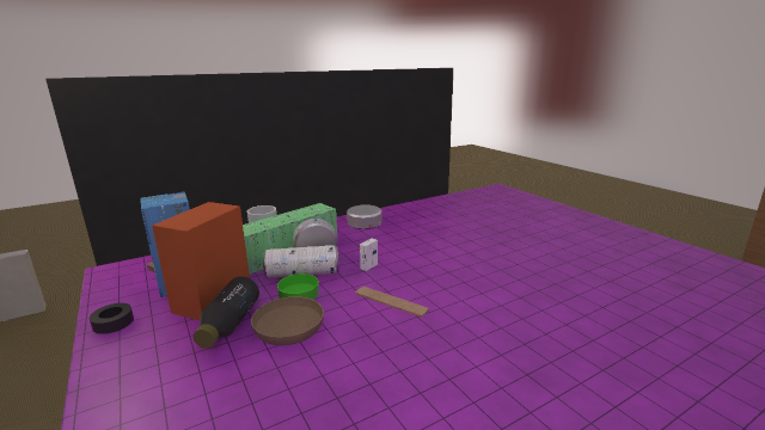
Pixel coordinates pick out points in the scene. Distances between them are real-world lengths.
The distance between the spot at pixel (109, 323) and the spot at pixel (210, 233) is 19.4 centimetres.
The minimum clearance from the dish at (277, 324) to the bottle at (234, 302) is 1.2 centimetres.
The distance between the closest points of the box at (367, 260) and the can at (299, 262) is 4.1 centimetres.
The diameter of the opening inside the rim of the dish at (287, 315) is 10.3 centimetres.
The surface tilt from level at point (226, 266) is 90°.
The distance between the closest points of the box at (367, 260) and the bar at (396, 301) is 6.2 centimetres.
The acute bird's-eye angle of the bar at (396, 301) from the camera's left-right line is 34°.
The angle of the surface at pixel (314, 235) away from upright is 0°.
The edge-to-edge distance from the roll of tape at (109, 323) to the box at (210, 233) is 5.3 centimetres.
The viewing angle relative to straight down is 70°.
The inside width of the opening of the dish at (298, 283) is 6.7 centimetres.
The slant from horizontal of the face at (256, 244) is 90°.
